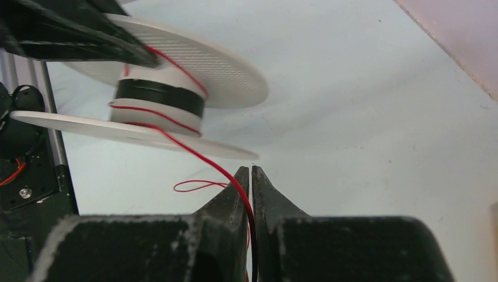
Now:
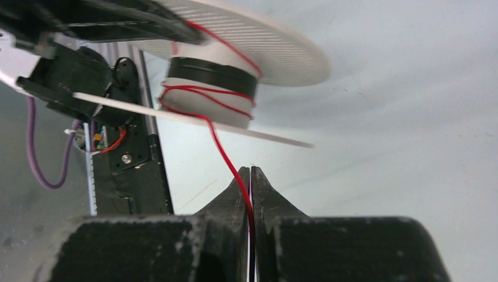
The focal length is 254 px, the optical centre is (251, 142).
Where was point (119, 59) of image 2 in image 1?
[19, 87]
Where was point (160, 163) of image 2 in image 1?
[69, 194]
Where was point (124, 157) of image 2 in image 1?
[23, 192]
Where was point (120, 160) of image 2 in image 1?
[17, 195]
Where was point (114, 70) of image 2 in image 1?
[13, 98]
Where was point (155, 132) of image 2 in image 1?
[64, 162]
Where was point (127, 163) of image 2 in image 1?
[26, 197]
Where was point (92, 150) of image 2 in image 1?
out of view
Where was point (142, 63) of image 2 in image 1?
[49, 92]
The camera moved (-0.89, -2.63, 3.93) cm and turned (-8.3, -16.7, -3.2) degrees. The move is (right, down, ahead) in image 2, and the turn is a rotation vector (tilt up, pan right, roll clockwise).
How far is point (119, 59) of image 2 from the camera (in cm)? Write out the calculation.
Match in image 1: (19, 87)
Lens distortion: small
Without the rotation = (19, 87) rotated by (8.3, 16.7, 3.2) degrees = (126, 52)
Disparity in x = 126 − 119 = 7 px, too small to triangulate
Depth ≈ 45.7 cm
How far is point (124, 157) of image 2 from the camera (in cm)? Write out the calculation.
Match in image 1: (23, 192)
Lens distortion: small
Without the rotation = (23, 192) rotated by (8.3, 16.7, 3.2) degrees = (132, 140)
Disparity in y = 140 − 157 = -17 px
Pixels from centre = 140 − 142 = -2 px
Depth = (focal length × move down − pixels from centre × move ahead) / disparity = (254 × (-2.63) − (-2) × 3.93) / (-17) = (-668.02 − (-7.86)) / (-17) = -660.16 / (-17) = 38.8 cm
